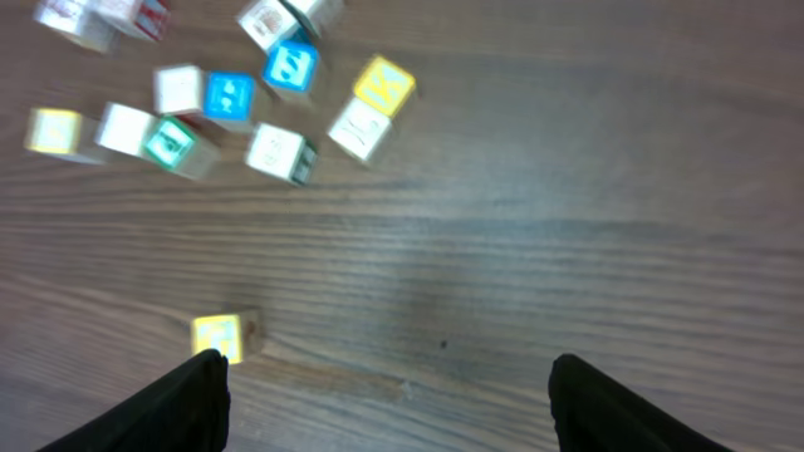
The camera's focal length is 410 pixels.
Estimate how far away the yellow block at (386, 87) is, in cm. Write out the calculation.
Real span ≈ 3.4 cm
Edge pixels: (363, 72), (406, 100)
Apparent span = sqrt((406 - 363)^2 + (100 - 72)^2) = 51 px
Distance = focal length * real span / apparent span = 410 * 3.4 / 51 = 27.3 cm
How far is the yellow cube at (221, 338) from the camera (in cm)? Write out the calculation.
Real span ≈ 4.0 cm
Edge pixels: (193, 342), (259, 335)
Apparent span = sqrt((259 - 193)^2 + (342 - 335)^2) = 66 px
Distance = focal length * real span / apparent span = 410 * 4.0 / 66 = 24.8 cm
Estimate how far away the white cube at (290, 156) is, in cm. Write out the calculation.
Real span ≈ 4.3 cm
Edge pixels: (251, 142), (313, 165)
Apparent span = sqrt((313 - 251)^2 + (165 - 142)^2) = 66 px
Distance = focal length * real span / apparent span = 410 * 4.3 / 66 = 26.7 cm
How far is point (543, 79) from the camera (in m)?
0.28
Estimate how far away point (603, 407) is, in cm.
7.4
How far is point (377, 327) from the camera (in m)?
0.27
